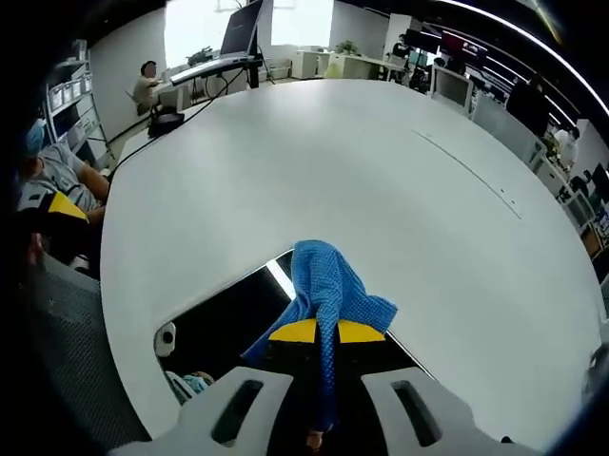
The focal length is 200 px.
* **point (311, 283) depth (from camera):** 12.4cm
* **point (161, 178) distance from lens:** 21.8cm
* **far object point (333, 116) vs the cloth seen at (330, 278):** point (333, 116)
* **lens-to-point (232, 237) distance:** 16.9cm
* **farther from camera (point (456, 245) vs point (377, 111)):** point (377, 111)
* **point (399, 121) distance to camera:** 38.3cm
